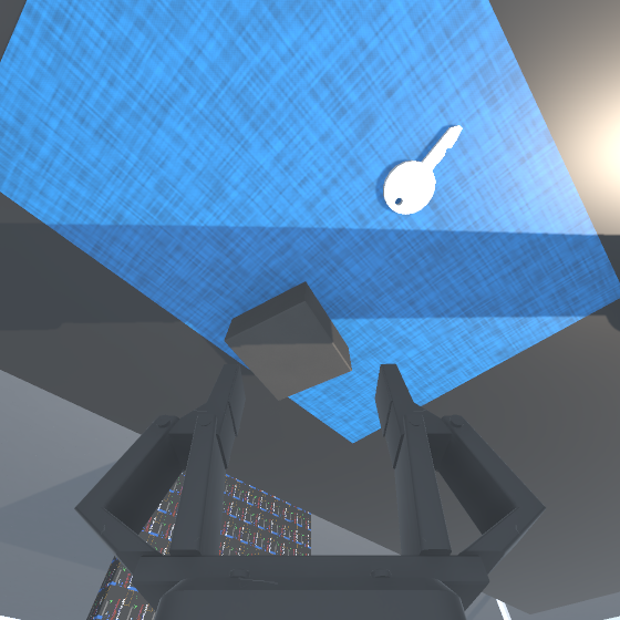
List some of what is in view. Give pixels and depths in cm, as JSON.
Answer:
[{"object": "key", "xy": [416, 177], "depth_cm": 16.3}, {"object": "box", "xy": [289, 342], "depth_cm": 19.3}]

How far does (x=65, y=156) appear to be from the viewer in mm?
161

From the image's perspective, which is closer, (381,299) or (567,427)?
(381,299)

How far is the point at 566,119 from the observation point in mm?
153

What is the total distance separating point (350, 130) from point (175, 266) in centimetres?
12.5

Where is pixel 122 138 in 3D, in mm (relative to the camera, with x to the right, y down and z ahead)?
(-93, -85, 157)

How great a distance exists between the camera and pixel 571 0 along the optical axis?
0.131m

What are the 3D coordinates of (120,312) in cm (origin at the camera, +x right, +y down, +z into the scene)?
(-12.8, 0.2, 21.3)

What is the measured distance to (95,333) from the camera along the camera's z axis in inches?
8.77

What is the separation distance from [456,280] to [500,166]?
66mm

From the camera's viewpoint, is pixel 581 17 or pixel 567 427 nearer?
pixel 581 17

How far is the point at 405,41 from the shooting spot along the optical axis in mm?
137

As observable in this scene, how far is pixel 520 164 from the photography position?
0.163 meters

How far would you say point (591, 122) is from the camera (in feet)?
0.506

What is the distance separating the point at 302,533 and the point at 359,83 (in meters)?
1.921

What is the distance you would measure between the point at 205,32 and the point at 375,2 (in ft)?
0.238

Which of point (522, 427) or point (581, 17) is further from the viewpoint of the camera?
point (522, 427)

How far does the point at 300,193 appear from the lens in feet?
0.560
